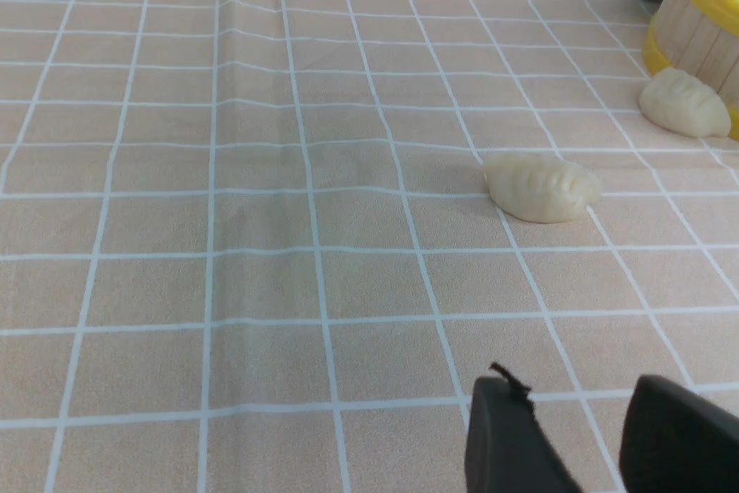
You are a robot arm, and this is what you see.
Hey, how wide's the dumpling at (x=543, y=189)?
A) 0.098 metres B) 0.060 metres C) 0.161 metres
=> B)
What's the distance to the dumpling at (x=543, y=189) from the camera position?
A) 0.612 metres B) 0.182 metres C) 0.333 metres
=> C)
